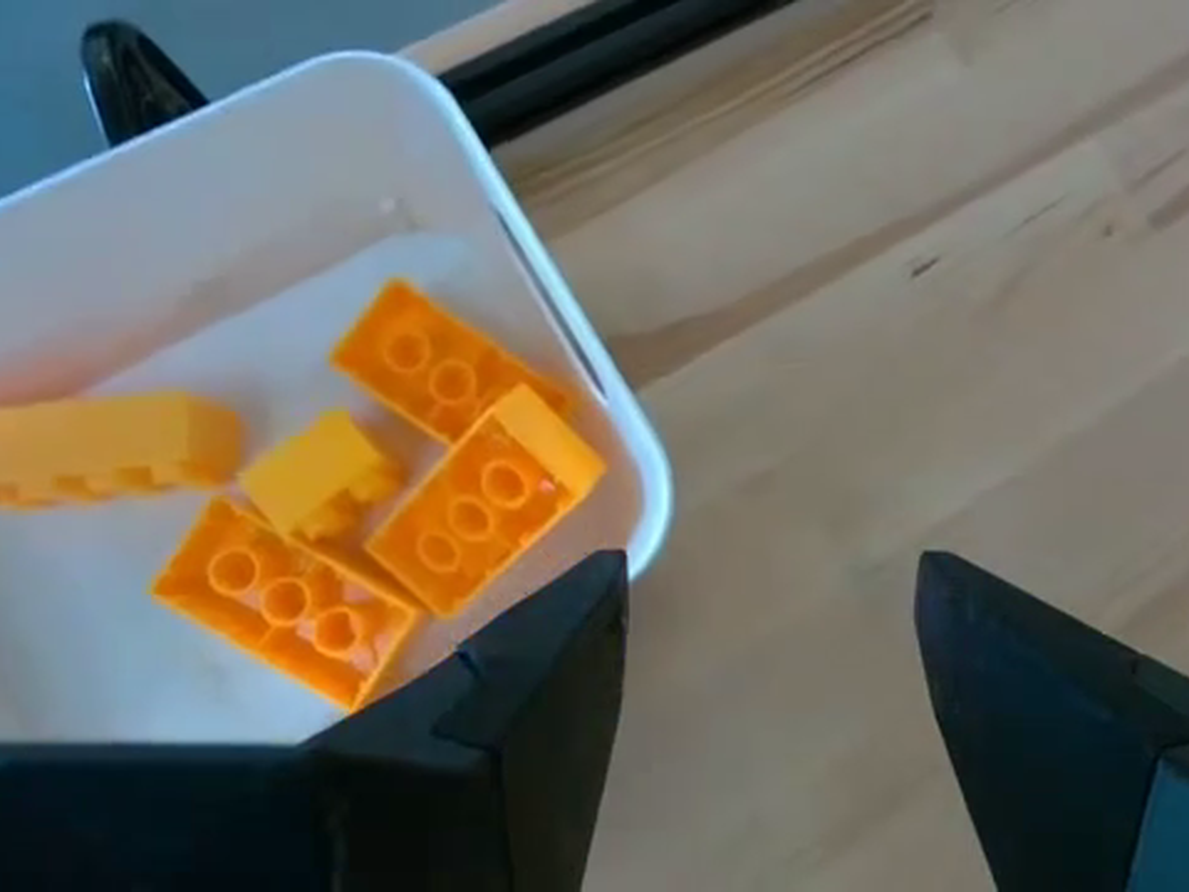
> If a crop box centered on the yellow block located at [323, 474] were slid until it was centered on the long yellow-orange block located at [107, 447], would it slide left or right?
left
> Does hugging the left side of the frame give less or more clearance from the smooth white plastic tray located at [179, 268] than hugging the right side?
less
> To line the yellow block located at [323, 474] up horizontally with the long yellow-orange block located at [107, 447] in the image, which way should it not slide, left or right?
right
